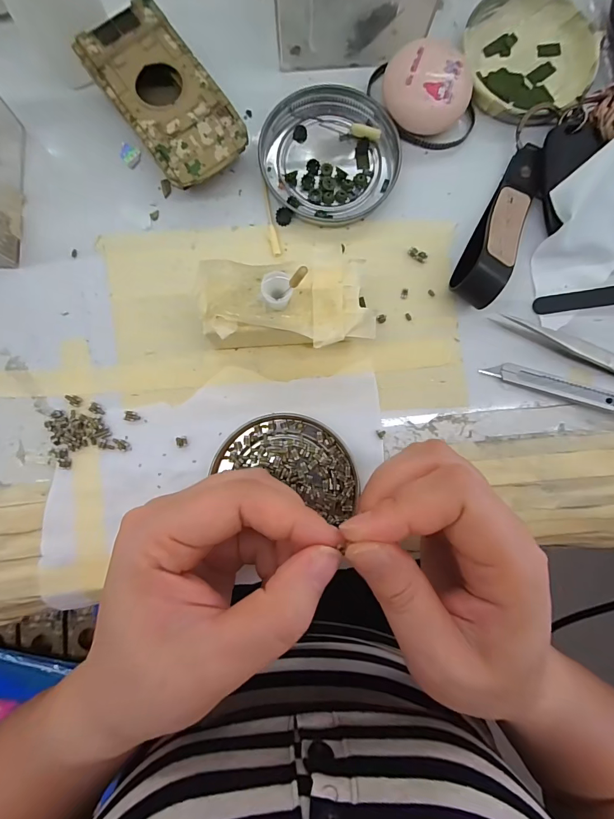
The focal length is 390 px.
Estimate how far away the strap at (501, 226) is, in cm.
21.6
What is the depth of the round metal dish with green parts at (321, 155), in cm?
22.5
